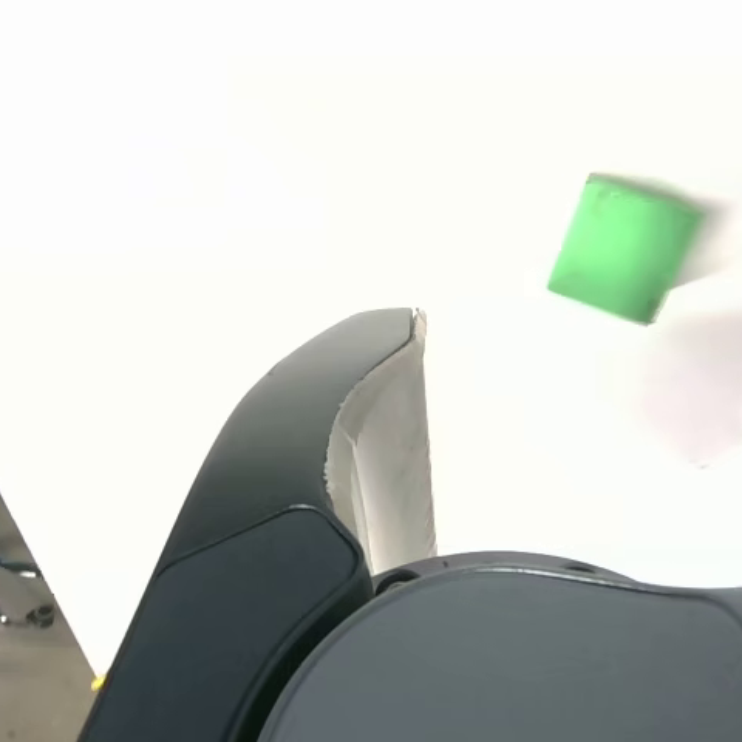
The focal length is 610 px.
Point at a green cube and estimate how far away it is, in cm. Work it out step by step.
Position in the image: (629, 238)
Endpoints: (570, 227), (679, 268)
Span in pixels = √((679 − 570)² + (268 − 227)²) = 116 px
Real span ≈ 3.9 cm
Depth = focal length × real span / span in pixels = 610 × 3.9 / 116 = 20.5 cm
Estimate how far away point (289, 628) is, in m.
0.061
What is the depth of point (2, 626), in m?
1.686
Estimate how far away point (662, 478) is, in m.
0.269
